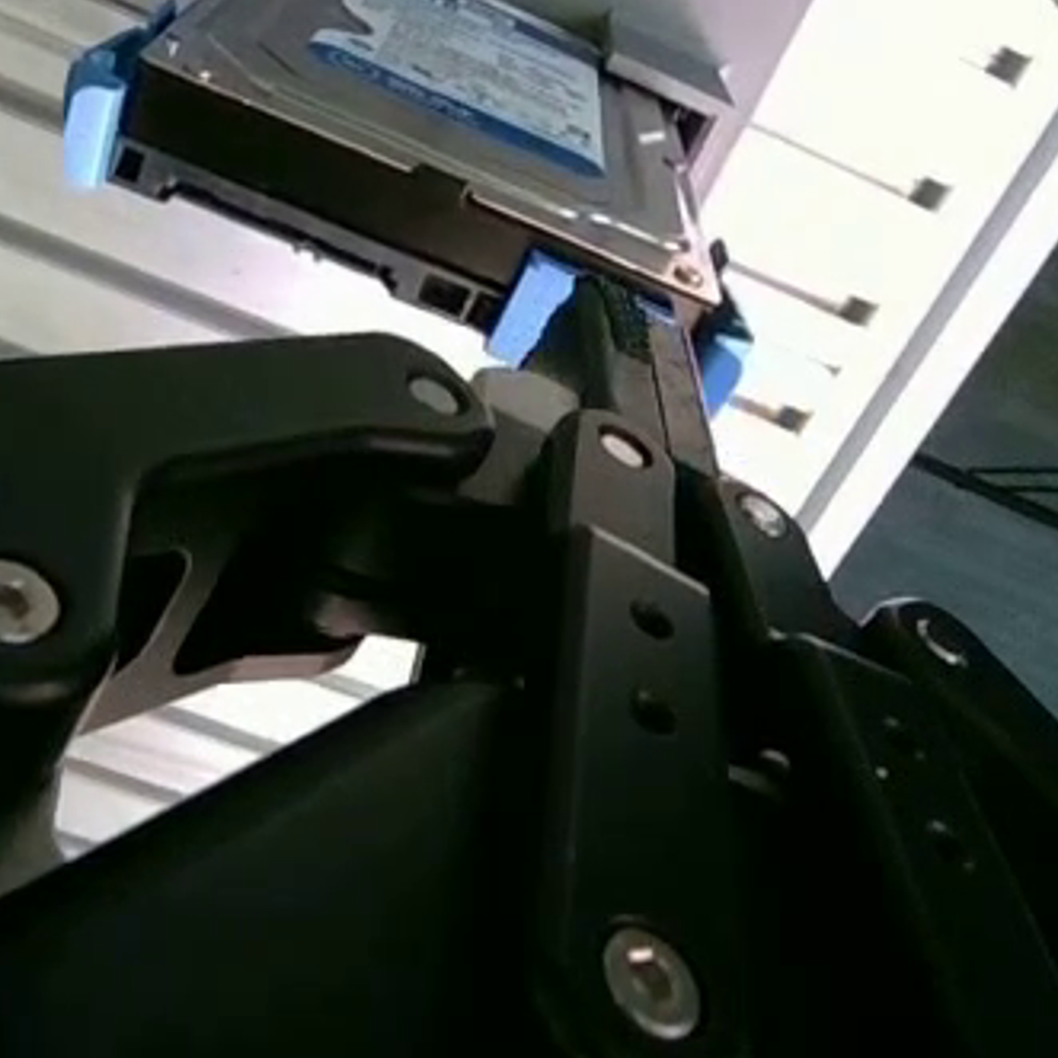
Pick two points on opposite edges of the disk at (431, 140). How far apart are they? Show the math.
Physical size ≈ 9.7 cm
Endpoints: (167, 35), (704, 249)
Size in pixels = √((704 - 167)² + (249 - 35)²) = 578 px
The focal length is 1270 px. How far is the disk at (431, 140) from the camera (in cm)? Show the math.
Depth = focal length × physical size / size in pixels = 1270 × 9.7 / 578 = 21.3 cm
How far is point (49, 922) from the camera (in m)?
0.06
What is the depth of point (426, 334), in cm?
38.5
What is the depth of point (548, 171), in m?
0.22
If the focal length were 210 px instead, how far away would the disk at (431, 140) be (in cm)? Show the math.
Depth = focal length × physical size / size in pixels = 210 × 9.7 / 578 = 3.5 cm
